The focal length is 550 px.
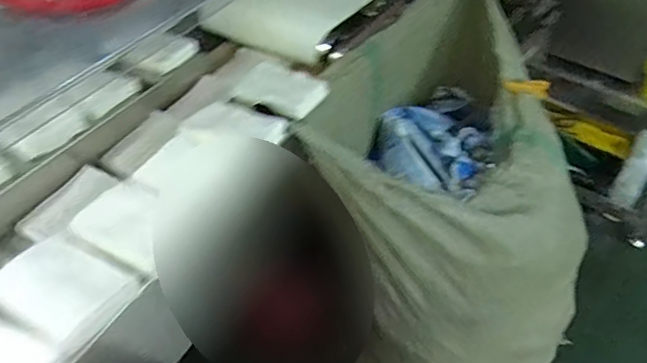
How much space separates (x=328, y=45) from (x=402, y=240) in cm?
29.7

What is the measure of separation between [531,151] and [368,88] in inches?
12.11

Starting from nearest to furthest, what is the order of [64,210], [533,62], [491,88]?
[64,210]
[491,88]
[533,62]

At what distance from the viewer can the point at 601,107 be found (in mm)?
1631

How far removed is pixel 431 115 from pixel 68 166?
66.0 cm

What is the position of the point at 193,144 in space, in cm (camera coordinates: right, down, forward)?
(-13.8, -3.9, 60.4)

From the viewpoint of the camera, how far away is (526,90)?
1030 mm

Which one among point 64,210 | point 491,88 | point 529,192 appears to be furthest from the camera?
point 491,88

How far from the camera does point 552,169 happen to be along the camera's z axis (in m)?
0.95

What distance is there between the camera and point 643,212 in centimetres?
170.2

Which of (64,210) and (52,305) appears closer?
(52,305)

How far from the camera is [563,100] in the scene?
171.7cm

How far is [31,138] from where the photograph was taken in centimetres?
61.3

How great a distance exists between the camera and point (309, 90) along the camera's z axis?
2.249 ft

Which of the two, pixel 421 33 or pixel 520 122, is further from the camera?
pixel 421 33

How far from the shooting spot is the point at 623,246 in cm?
179.3

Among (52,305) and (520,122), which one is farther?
(520,122)

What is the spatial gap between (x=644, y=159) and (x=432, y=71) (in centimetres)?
100.2

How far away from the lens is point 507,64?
102.9 centimetres

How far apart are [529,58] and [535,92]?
60.8cm

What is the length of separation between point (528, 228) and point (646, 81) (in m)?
0.92

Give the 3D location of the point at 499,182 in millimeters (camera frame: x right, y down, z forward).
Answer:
(301, 2, 909)

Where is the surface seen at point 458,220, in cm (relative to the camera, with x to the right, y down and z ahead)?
(19.1, 5.4, 75.5)
